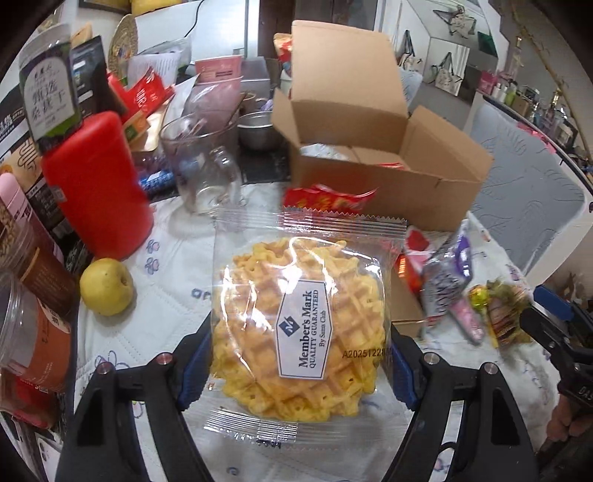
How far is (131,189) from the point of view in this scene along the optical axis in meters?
0.189

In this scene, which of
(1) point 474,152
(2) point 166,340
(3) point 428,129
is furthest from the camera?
(3) point 428,129

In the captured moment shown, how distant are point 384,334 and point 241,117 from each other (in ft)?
1.352

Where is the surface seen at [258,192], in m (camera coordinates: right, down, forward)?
(-0.048, -0.075, 0.285)

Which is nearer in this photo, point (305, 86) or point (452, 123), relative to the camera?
point (305, 86)

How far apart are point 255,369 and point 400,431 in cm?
14.5

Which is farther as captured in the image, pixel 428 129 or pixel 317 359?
pixel 428 129

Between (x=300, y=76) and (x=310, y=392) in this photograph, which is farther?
(x=300, y=76)

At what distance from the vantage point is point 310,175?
0.639 ft

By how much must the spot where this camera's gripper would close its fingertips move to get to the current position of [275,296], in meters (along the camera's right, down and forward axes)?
(-0.008, -0.016, -0.039)

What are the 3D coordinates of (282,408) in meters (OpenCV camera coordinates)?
(-0.005, 0.060, 0.072)

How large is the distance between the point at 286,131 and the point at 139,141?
0.767 ft

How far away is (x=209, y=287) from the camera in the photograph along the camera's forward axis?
19.2cm

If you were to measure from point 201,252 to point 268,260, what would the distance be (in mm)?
136

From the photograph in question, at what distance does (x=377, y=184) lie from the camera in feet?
0.650

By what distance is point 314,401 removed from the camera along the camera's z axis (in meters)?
0.074

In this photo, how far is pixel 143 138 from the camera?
0.249m

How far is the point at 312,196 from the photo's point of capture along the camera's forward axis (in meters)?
0.181

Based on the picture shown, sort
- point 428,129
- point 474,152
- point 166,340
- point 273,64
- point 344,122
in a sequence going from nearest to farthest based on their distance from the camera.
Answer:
point 166,340, point 474,152, point 428,129, point 344,122, point 273,64

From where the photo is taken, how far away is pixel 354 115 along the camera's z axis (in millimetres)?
352

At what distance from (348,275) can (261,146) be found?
325 mm

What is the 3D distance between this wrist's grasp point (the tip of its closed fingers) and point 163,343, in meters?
0.123

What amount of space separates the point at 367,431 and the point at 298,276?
0.451 feet

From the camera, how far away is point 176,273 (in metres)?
0.200

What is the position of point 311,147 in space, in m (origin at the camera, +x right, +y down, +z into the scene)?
(0.020, -0.132, 0.269)

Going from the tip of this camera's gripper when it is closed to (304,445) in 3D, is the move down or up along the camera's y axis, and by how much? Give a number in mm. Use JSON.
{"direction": "down", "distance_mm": 103}

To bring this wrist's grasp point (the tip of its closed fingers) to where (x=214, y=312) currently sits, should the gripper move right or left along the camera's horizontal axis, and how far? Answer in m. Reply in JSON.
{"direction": "left", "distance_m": 0.035}
